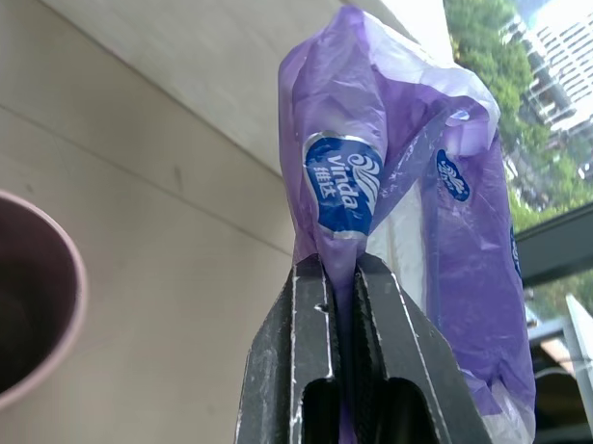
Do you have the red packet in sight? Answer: no
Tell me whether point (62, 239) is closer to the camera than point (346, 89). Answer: no
